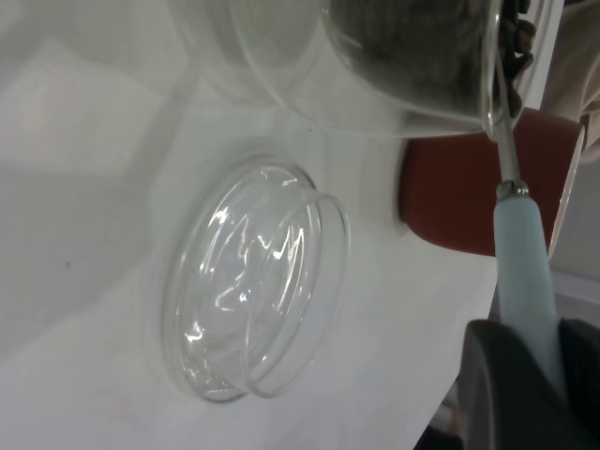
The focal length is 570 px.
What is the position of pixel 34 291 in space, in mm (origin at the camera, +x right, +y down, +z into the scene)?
(-63, 14, 134)

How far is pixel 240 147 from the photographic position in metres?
0.190

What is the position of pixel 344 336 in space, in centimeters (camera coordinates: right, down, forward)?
(2.2, 6.0, 33.0)

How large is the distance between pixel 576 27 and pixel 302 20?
0.945 m

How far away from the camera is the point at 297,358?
0.906ft

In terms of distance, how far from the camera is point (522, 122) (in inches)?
12.50

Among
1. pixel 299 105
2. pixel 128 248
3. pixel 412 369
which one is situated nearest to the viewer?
pixel 128 248

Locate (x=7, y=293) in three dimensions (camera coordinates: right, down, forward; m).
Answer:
(-0.066, 0.014, 0.127)

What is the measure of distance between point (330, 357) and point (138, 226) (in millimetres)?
185

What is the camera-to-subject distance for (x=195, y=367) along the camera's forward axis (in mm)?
199

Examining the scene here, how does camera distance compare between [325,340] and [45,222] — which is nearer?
[45,222]

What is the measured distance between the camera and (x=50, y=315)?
140mm

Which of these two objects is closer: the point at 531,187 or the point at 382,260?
the point at 531,187

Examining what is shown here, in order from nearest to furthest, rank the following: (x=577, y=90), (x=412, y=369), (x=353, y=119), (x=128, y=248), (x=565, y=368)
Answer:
1. (x=565, y=368)
2. (x=128, y=248)
3. (x=353, y=119)
4. (x=412, y=369)
5. (x=577, y=90)

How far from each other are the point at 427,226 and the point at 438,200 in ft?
0.065

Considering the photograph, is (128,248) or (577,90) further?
(577,90)

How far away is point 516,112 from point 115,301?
0.126 metres

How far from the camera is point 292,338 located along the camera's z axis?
265 mm

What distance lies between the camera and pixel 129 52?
0.461ft

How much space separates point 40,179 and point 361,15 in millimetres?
85

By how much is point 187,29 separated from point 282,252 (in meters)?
0.101

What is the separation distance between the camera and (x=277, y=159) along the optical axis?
212mm

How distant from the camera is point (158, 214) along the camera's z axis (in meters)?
0.164
